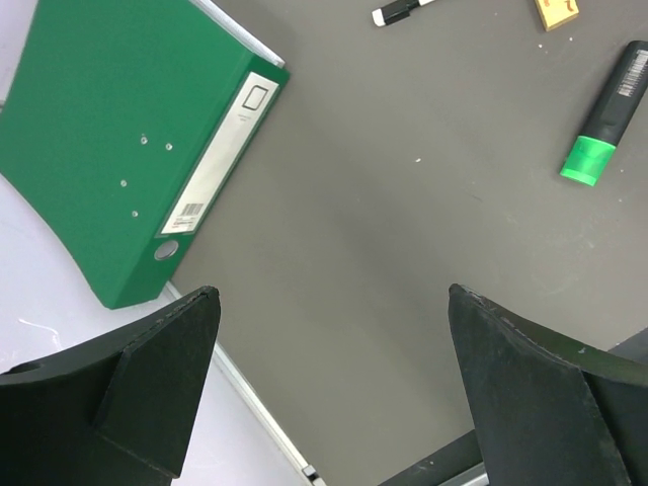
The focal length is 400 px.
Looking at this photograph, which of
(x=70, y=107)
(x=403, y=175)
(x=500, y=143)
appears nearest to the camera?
(x=500, y=143)

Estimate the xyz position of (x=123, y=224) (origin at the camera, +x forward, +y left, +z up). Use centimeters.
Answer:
(41.4, 21.7, 2.0)

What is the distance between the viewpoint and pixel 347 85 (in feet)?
1.249

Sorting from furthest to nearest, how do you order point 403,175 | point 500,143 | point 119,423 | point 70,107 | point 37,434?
1. point 70,107
2. point 403,175
3. point 500,143
4. point 119,423
5. point 37,434

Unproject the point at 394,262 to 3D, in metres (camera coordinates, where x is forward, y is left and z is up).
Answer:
(0.386, -0.063, -0.019)

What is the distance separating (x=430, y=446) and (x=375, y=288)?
17.0 cm

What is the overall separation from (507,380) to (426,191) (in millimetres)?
285

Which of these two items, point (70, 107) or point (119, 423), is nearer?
point (119, 423)

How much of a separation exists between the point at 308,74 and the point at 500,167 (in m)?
0.205

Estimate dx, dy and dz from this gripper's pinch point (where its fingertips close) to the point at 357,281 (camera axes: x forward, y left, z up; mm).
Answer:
(254, -28, -20)

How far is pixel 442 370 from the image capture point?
1.251ft

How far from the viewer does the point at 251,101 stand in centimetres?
37.4

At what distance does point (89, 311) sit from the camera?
1.545 ft

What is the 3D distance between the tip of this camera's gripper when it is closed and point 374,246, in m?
0.247

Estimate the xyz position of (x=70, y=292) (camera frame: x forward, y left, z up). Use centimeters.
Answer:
(46.8, 31.0, -5.8)

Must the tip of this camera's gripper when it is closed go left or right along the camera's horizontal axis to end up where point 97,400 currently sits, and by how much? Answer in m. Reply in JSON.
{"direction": "left", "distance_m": 0.046}

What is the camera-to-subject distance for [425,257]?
0.373 meters

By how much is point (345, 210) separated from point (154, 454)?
0.318 metres

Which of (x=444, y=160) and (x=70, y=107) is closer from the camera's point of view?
(x=444, y=160)

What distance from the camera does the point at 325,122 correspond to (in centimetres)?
39.4

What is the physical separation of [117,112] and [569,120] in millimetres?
419

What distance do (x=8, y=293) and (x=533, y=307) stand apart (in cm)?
52.6

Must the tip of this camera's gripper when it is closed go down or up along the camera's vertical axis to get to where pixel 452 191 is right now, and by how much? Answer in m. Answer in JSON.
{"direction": "up", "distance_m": 0.066}

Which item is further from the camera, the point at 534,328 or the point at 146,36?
the point at 146,36

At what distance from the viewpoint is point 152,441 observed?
0.319ft

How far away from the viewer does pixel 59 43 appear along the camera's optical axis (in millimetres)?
425

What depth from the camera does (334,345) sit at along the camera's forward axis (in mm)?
423
